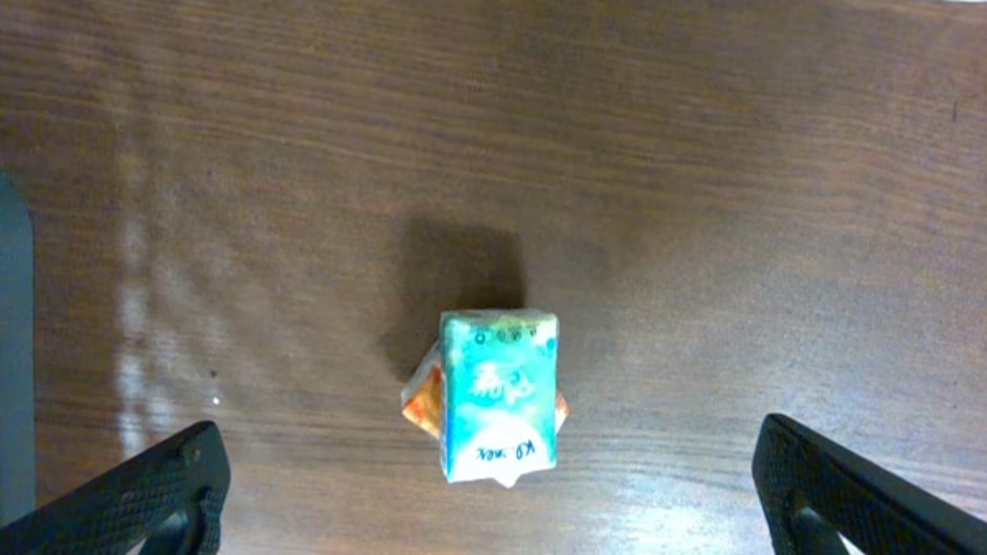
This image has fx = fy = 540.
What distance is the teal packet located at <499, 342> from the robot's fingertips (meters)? 0.142 m.
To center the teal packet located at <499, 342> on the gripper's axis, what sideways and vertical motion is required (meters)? Right 0.003 m and down 0.066 m.
